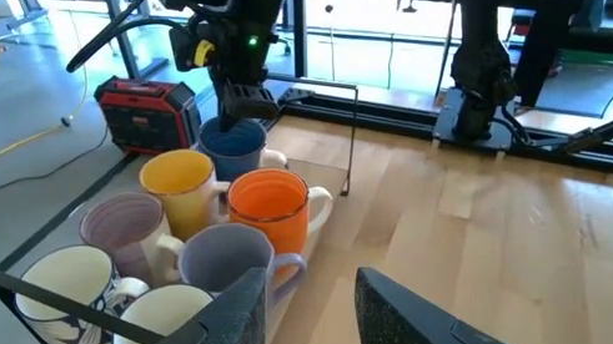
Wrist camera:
If you scanned the image starting at its right edge, which would you reach last, the yellower mug seen at (177, 175) or the handle seen at (316, 193)? Answer in JSON.
Answer: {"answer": "the yellower mug"}
If the yellower mug seen at (177, 175) and the handle seen at (316, 193) swapped places, on which side of the handle seen at (316, 193) would the yellower mug seen at (177, 175) then be in the image, right or left? Answer in JSON.
Answer: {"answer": "right"}
Sideways bump of the blue mug seen at (239, 153) with the gripper: leading edge is right or left, camera view? Answer in JSON.
Answer: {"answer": "left"}
